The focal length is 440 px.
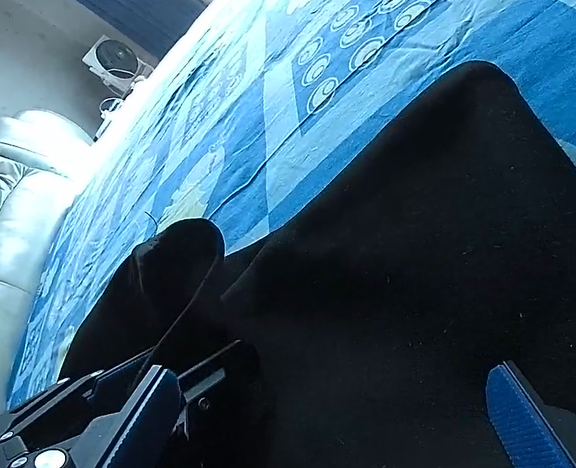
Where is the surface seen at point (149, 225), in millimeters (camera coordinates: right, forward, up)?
(-176, 532, 12)

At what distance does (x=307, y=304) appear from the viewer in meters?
0.174

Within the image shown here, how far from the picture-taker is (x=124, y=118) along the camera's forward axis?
1571 mm

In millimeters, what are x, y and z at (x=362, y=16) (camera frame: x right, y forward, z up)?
(62, 347, 194)

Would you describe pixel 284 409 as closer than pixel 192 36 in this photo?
Yes

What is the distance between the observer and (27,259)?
1360 millimetres

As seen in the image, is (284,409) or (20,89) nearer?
(284,409)

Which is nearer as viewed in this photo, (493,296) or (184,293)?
(493,296)

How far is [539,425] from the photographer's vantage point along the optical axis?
2.84 inches

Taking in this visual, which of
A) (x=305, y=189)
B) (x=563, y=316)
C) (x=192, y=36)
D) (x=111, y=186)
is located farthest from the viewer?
(x=192, y=36)

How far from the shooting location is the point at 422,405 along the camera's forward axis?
0.123 metres

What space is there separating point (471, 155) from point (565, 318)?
6.3 centimetres

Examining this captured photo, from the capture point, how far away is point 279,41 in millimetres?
504

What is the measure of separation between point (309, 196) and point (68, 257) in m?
1.026

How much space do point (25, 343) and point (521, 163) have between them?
1.382 metres

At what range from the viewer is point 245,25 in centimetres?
72.3

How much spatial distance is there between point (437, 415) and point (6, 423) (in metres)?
0.181

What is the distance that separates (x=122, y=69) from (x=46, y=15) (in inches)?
36.67

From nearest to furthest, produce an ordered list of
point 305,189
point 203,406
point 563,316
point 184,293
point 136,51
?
point 563,316
point 203,406
point 184,293
point 305,189
point 136,51

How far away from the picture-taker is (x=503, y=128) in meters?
0.129

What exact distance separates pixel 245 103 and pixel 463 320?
39.7 centimetres

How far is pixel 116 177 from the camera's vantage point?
0.990 m

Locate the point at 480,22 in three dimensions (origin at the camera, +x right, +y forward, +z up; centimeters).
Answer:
(11.1, 21.7, 12.8)
